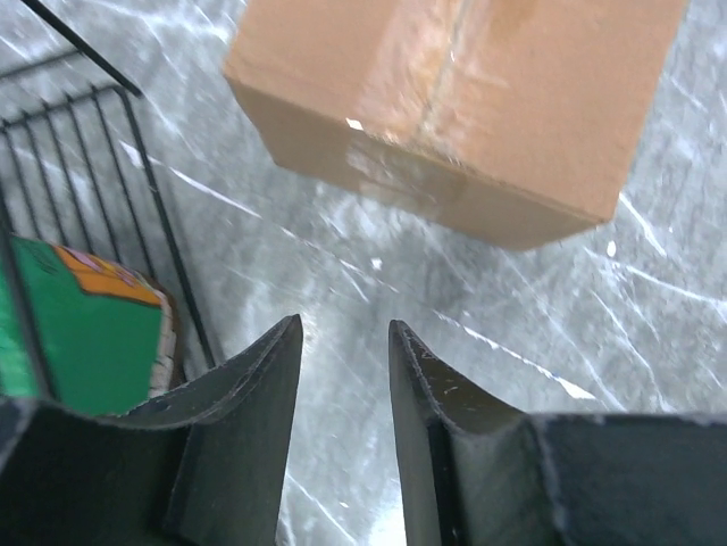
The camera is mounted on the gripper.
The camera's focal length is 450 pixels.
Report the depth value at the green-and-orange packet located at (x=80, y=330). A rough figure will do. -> about 17 cm
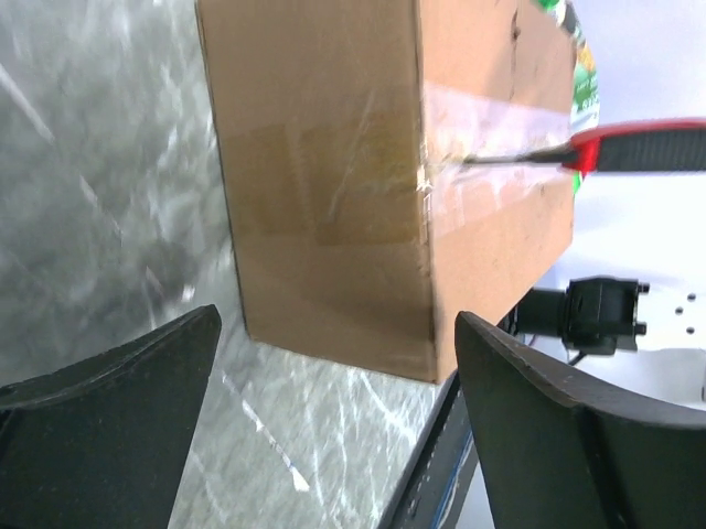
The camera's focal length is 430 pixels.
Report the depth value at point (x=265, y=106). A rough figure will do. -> about 17 cm
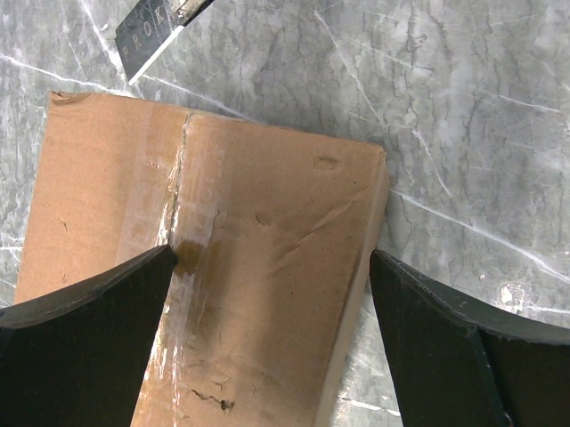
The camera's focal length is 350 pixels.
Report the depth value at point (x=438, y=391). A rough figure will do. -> about 8 cm
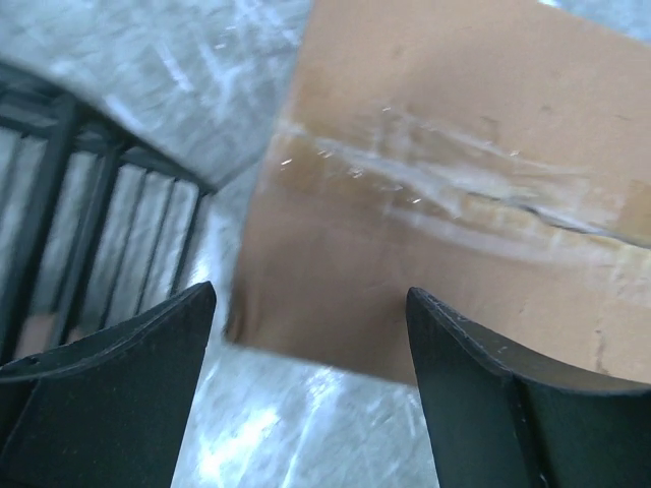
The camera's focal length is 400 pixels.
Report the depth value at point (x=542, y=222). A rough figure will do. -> about 18 cm
